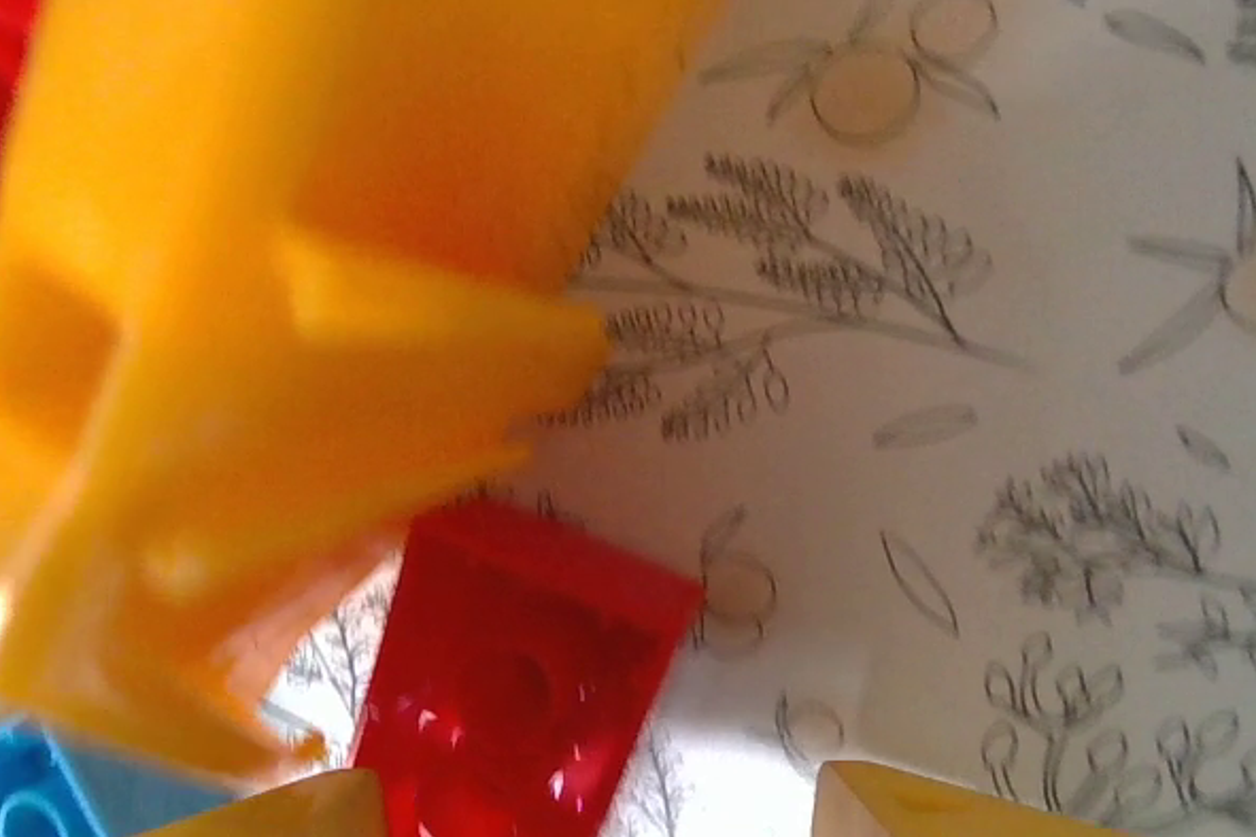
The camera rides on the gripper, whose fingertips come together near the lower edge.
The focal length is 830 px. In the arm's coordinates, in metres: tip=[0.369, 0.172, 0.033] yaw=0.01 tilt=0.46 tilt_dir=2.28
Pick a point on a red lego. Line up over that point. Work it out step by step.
Red lego: at (530, 642)
Spot straight below the gripper: (601, 804)
Offset right in the image ≈ -0.007 m
Offset up in the image ≈ 0.018 m
Image right, in the arm's axes = (cos(yaw), sin(yaw)) = (cos(0.01), sin(0.01)) = (1.000, 0.010)
Image up, in the arm's axes = (-sin(yaw), cos(yaw)) = (-0.010, 1.000)
Move = offset right × image right + offset up × image up = -0.007 × (1.000, 0.010) + 0.018 × (-0.010, 1.000) = (-0.007, 0.018) m
New position = tip + move = (0.369, 0.172) + (-0.007, 0.018) = (0.362, 0.190) m
Length of the move = √((-0.007)² + 0.018²) = 0.019 m
Lined up already (within 0.02 m)? 0.019 < 0.02, so yes
